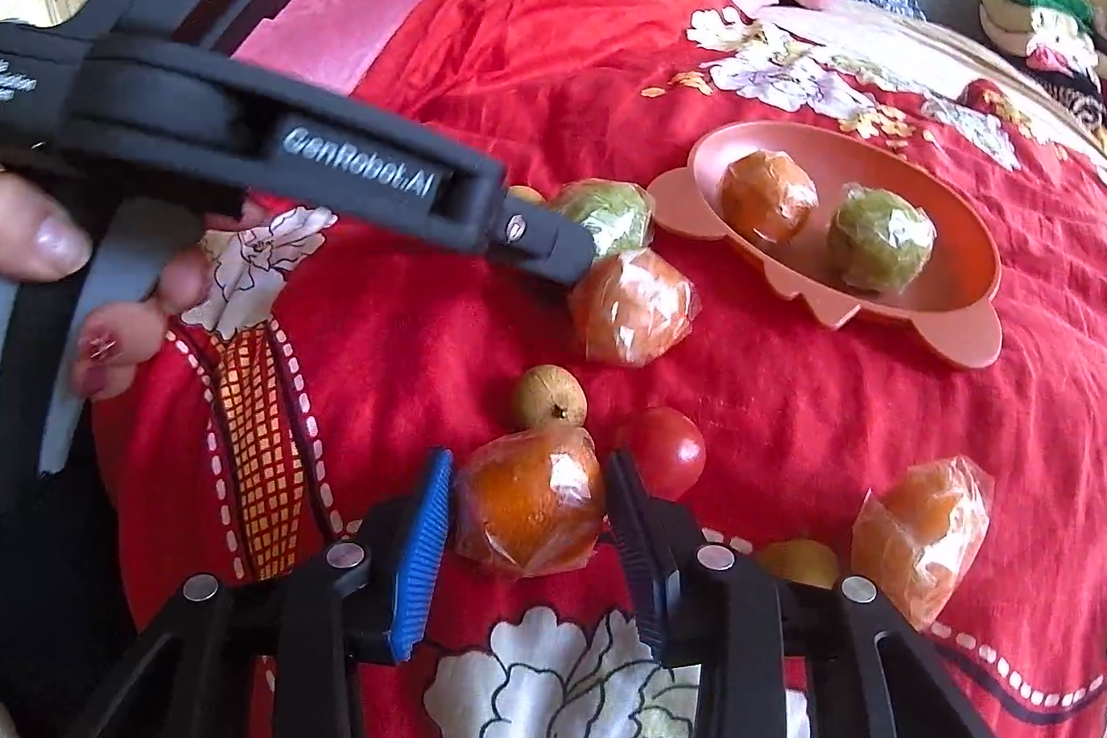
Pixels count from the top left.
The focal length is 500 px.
1. I need to know whether the wrapped orange at pixel (x=531, y=511) is narrow enough for fingers that open to 6 centimetres. Is it? Yes or no?
Yes
2. Hey, the place where the tomato at pixel (x=663, y=443) is: how would the wrapped orange at pixel (x=531, y=511) have to move to get there, in the camera's left/right, up/down and forward/back? Answer in cm.
3 centimetres to the right, then 1 centimetre up, then 2 centimetres forward
